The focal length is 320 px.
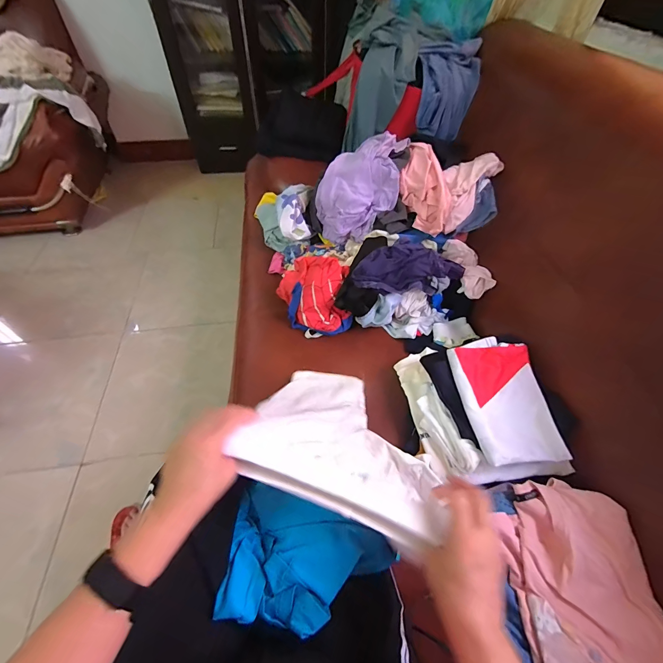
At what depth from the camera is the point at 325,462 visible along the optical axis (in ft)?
1.347

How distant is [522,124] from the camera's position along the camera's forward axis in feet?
2.314

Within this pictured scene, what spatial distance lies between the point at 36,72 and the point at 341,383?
5.144ft

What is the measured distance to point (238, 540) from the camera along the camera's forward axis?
438mm

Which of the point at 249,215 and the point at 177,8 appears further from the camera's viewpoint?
the point at 177,8

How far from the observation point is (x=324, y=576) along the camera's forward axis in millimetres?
395

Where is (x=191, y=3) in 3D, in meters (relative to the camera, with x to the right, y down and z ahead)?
(-0.626, -1.464, 1.437)

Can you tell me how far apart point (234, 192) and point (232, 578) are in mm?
1770

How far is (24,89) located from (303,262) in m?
1.257

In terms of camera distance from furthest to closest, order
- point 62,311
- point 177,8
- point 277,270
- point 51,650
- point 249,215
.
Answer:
point 177,8, point 62,311, point 249,215, point 277,270, point 51,650

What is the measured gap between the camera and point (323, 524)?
1.427ft

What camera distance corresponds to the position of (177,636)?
1.235ft

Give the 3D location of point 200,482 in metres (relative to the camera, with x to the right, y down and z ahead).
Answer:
(-0.141, 0.162, 0.346)

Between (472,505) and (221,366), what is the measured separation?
0.955 meters

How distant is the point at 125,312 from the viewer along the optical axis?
1238mm

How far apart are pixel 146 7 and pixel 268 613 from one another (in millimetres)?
2319

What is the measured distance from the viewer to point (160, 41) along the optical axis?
156.7cm

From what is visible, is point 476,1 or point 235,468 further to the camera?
point 476,1

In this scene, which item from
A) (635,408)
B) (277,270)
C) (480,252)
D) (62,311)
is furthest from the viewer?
(62,311)

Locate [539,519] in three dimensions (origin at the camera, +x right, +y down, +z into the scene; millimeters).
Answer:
(292, 264, 453)

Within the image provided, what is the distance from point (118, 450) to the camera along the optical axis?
942 millimetres

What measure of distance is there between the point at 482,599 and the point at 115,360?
1219 millimetres

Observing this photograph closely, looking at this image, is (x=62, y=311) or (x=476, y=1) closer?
(x=476, y=1)
